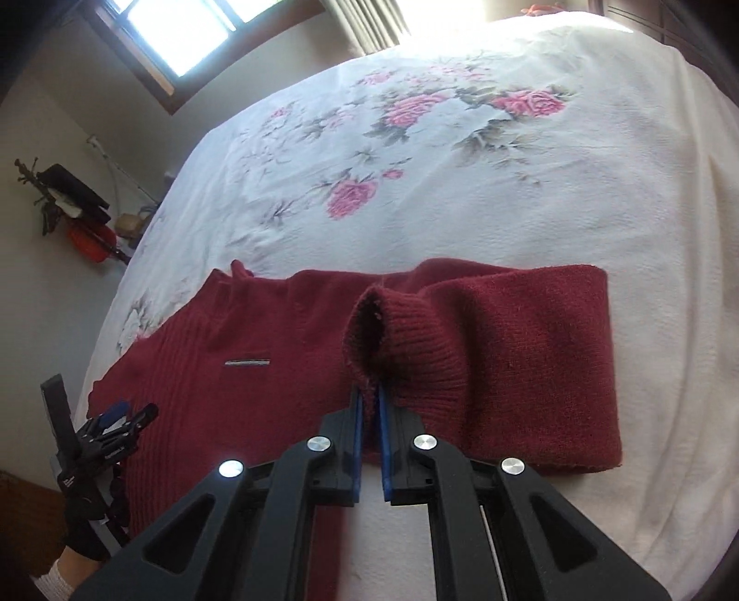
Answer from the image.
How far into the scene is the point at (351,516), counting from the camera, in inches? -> approx. 6.9 in
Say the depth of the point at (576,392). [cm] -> approx. 11.9 cm
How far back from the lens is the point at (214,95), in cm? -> approx. 127.7 cm
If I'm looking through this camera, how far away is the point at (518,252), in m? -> approx. 0.211 m
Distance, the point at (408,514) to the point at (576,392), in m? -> approx. 0.135 m
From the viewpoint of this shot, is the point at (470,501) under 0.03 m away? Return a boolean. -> false
